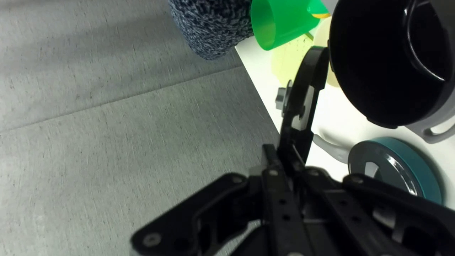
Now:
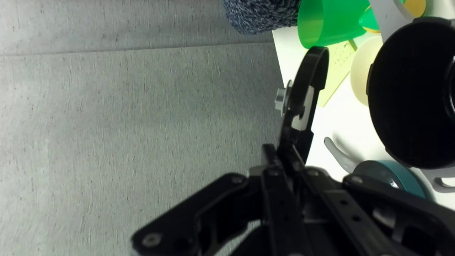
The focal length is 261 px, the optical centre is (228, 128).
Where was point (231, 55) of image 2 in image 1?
[206, 86]
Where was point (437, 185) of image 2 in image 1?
[428, 136]
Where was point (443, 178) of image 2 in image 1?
[432, 128]
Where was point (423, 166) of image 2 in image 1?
[407, 121]
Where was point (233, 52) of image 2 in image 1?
[207, 83]
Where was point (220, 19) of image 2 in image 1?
[188, 56]
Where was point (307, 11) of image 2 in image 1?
[260, 18]
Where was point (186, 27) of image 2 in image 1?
[156, 70]
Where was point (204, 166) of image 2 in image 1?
hidden
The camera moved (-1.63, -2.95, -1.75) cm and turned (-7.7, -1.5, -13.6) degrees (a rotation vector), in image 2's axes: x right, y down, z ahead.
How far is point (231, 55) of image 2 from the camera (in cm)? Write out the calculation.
In image 1: (206, 86)
Lens distortion: small
Corrected for the turn = (206, 86) rotated by (7.7, 1.5, 13.6) degrees = (227, 46)
Disparity in y = 46 - 55 = -9 px, too small to triangulate
Depth ≈ 101.4 cm
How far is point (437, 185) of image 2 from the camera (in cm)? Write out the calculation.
In image 1: (428, 136)
Lens distortion: small
Corrected for the turn = (428, 136) rotated by (7.7, 1.5, 13.6) degrees = (434, 149)
Disparity in y = 149 - 185 = -36 px
Pixels from centre = 149 - 128 = 21 px
Depth = (focal length * move down - pixels from centre * move ahead) / disparity = (261 * (-2.95) - 21 * (-1.75)) / (-36) = (-769.95 - (-36.75)) / (-36) = -733.2 / (-36) = 20.4 cm
